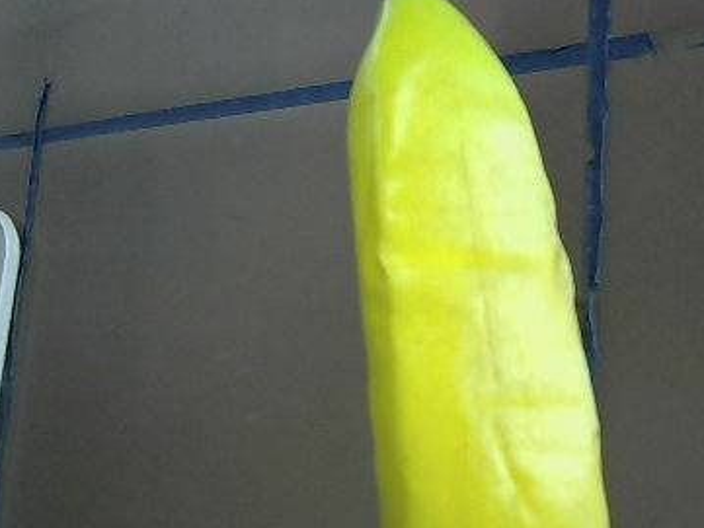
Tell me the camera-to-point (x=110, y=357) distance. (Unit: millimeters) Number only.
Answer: 549
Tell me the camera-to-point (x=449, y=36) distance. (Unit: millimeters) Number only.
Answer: 140
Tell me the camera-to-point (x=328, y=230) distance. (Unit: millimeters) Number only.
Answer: 459
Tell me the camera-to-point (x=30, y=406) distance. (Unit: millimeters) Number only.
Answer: 590
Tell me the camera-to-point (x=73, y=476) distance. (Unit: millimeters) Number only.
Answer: 555
